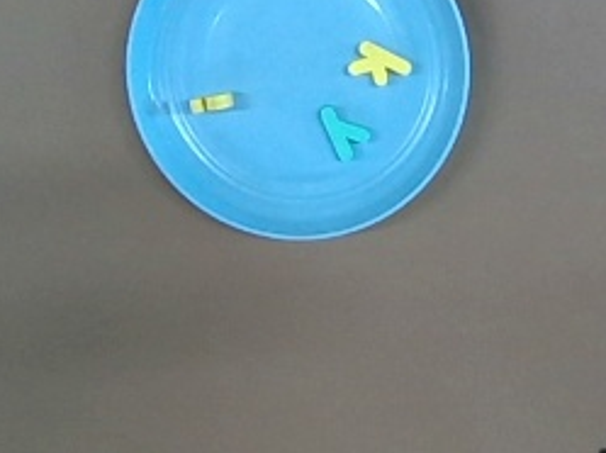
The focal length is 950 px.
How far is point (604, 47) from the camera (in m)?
0.57
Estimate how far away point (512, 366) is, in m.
0.59
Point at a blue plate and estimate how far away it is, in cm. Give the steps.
Pixel: (285, 140)
Endpoints: (127, 68), (468, 68)
Apparent size = 468 − 127 = 341 px
Real size ≈ 19.6 cm
Distance from the camera = focal length × real size / apparent size = 950 × 19.6 / 341 = 54.6 cm
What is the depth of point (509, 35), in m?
0.56
